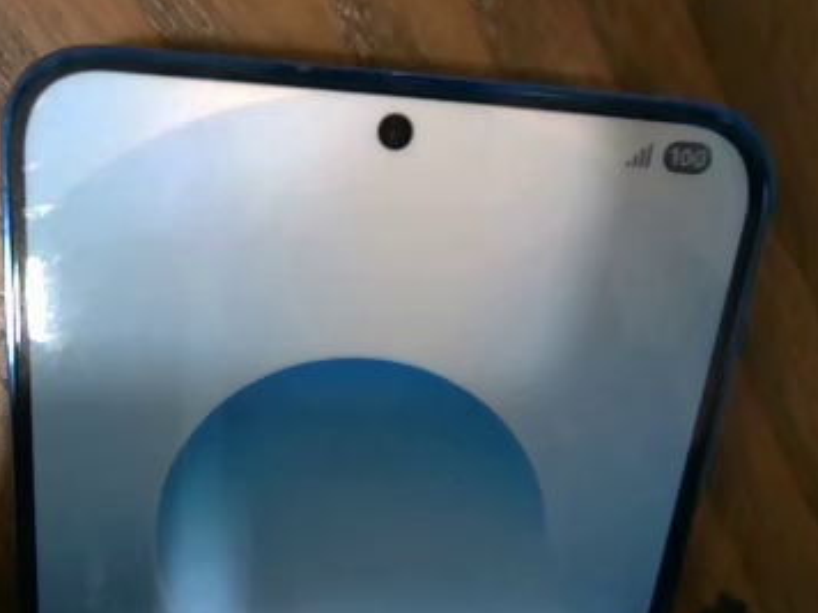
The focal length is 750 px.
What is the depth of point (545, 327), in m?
0.083
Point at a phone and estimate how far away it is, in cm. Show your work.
Position in the image: (377, 281)
Endpoints: (14, 424), (713, 424)
Size in pixels = 713 - 14 = 699 px
Real size ~ 8.0 cm
Distance = focal length * real size / size in pixels = 750 * 8.0 / 699 = 8.6 cm
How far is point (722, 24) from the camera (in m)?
0.076
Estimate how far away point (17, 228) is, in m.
0.077
